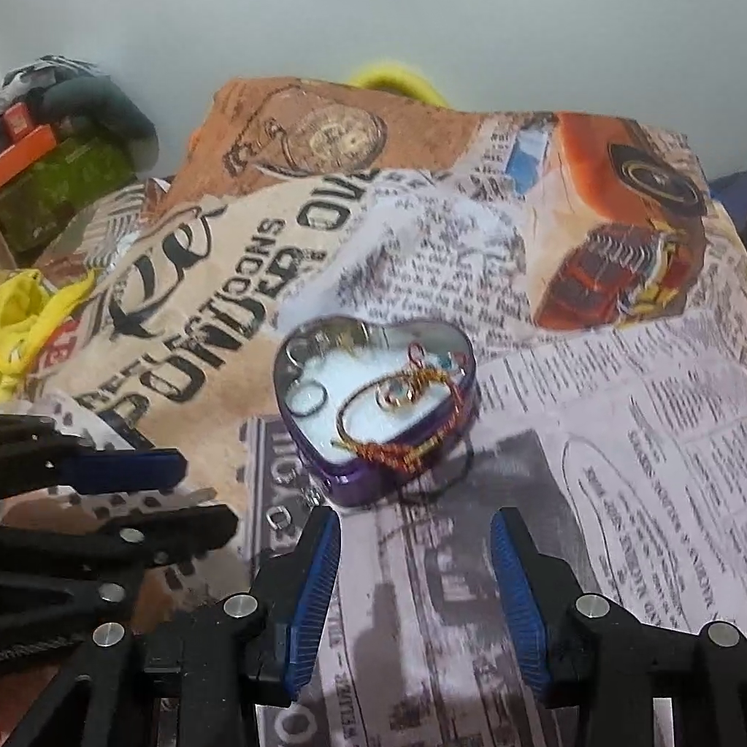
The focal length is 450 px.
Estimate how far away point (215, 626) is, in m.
0.071
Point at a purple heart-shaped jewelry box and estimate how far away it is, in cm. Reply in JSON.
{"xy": [373, 347], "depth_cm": 24.2}
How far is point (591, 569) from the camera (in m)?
0.164
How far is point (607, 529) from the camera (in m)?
0.175
